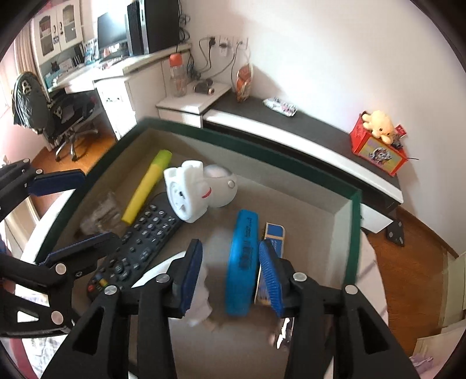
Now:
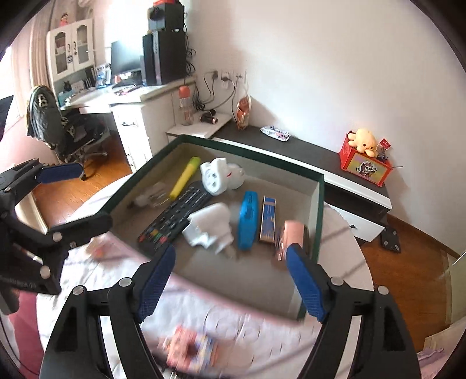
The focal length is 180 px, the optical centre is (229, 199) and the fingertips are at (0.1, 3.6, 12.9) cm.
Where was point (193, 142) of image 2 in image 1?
[163, 129]
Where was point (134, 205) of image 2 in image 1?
[82, 234]
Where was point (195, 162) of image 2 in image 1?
[163, 161]
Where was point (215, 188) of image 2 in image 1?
[186, 214]
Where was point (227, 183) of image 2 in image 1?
[207, 204]
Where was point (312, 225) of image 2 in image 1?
[336, 263]
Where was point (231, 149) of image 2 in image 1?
[218, 139]
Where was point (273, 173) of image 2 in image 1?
[281, 179]
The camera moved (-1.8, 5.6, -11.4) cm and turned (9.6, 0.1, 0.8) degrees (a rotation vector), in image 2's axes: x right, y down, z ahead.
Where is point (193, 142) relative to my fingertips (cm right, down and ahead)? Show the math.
In image 1: (163, 129)
Lens distortion: too large to triangulate
Estimated depth ~ 33.4 cm
Right of the camera ~ -7.0 cm
Down from the camera ~ -11.0 cm
Offset = (right, down, depth) - fingertips = (-7.0, -11.0, 33.4) - (0.1, 3.6, 12.9) = (-7.1, -14.6, 20.5) cm
Would closing now pinch that exact spot? no
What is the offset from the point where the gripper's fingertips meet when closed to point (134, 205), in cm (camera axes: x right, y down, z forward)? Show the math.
In image 1: (82, 234)
Lens distortion: too large to triangulate
Estimated depth ~ 25.9 cm
Right of the camera ~ -15.1 cm
Down from the camera ~ 1.0 cm
Offset = (right, down, depth) - fingertips = (-15.1, 1.0, 25.9) - (0.1, 3.6, 12.9) = (-15.2, -2.6, 13.0) cm
Would closing now pinch that exact spot? no
